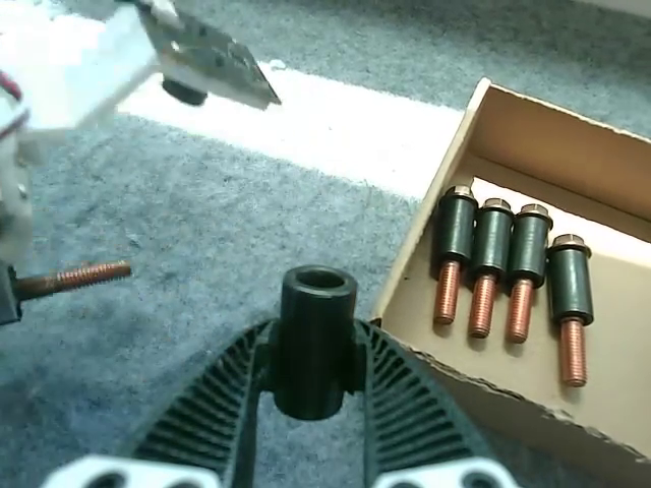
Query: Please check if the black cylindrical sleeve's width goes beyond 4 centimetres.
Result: no
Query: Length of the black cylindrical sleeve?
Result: about 4.0 centimetres
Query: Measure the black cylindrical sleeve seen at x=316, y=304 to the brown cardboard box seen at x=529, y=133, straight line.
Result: about 19.3 centimetres
